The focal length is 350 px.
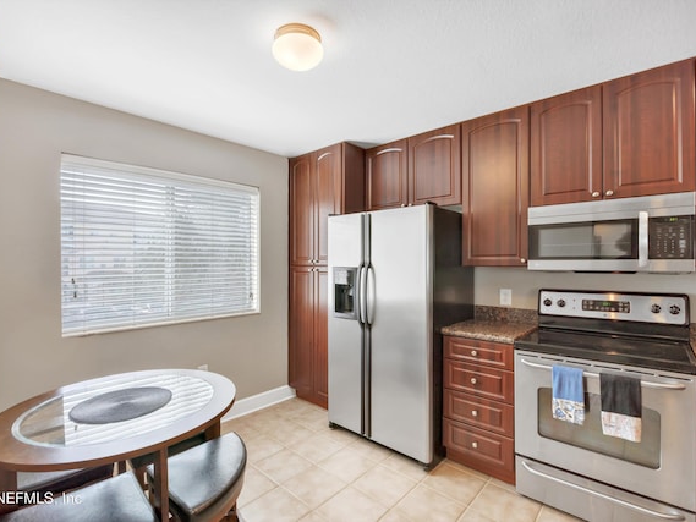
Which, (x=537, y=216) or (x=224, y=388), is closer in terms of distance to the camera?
(x=224, y=388)

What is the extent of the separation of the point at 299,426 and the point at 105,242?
2077mm

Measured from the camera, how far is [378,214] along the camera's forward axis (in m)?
2.58

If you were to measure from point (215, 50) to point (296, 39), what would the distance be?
1.58 feet

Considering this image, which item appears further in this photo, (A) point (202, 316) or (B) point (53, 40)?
(A) point (202, 316)

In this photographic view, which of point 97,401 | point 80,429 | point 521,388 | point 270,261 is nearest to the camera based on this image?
point 80,429

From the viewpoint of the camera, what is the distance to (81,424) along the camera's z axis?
1293 mm

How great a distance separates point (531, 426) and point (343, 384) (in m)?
1.34

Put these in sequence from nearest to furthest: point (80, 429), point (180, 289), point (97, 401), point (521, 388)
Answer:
point (80, 429)
point (97, 401)
point (521, 388)
point (180, 289)

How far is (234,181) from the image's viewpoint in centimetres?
313

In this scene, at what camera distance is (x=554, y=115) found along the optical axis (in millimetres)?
2291

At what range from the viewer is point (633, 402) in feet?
5.80

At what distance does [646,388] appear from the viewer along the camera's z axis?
1751 millimetres

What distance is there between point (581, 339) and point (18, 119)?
3.66 metres

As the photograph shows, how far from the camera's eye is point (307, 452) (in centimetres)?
255

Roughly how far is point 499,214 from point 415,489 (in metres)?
1.89

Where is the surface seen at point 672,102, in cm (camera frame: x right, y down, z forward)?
(175, -86, 194)

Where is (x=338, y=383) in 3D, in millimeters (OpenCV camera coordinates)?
(-85, 1004, 2859)

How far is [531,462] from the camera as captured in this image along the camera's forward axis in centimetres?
209

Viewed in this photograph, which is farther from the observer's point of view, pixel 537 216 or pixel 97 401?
pixel 537 216

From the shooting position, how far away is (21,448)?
1.12m

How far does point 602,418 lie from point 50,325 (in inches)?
127

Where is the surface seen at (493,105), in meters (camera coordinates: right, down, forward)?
(0.99, -1.06, 2.41)
